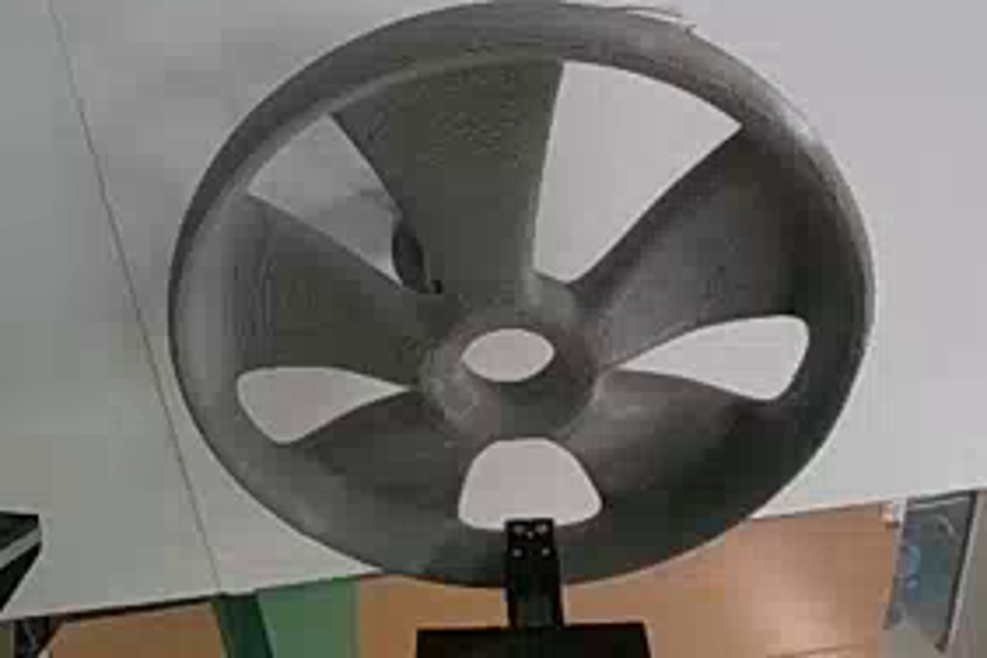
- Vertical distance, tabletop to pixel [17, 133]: 0.000 m
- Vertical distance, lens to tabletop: 0.423 m
